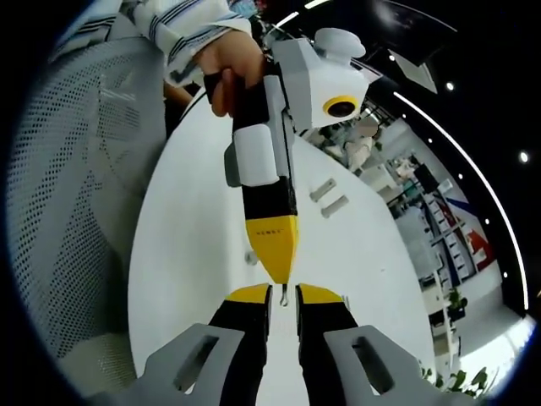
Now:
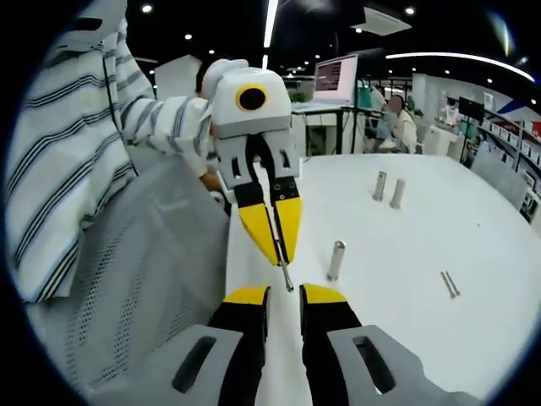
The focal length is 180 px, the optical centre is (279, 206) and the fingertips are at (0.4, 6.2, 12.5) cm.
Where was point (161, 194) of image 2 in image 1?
[113, 74]
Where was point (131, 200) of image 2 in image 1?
[81, 67]
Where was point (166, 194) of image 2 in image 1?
[118, 77]
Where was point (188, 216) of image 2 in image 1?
[125, 116]
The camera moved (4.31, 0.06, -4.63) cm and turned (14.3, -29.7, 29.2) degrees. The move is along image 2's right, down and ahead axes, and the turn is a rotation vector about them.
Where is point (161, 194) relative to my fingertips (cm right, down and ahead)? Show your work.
In image 1: (113, 74)
Lens distortion: too large to triangulate
Estimated depth: about 21.1 cm
Right of the camera: about -16.5 cm
Down from the camera: about -1.7 cm
Offset = (right, down, depth) - fingertips = (-16.5, -1.7, 21.1) - (0.4, 6.2, 12.5) = (-16.9, -7.9, 8.6) cm
Between the fingers? no
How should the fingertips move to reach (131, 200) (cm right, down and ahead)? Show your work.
In image 1: (81, 67)
Lens distortion: too large to triangulate
Estimated depth: about 16.5 cm
Right of the camera: about -18.2 cm
Down from the camera: about -0.8 cm
Offset = (right, down, depth) - fingertips = (-18.2, -0.8, 16.5) - (0.4, 6.2, 12.5) = (-18.6, -7.0, 4.0) cm
Between the fingers? no
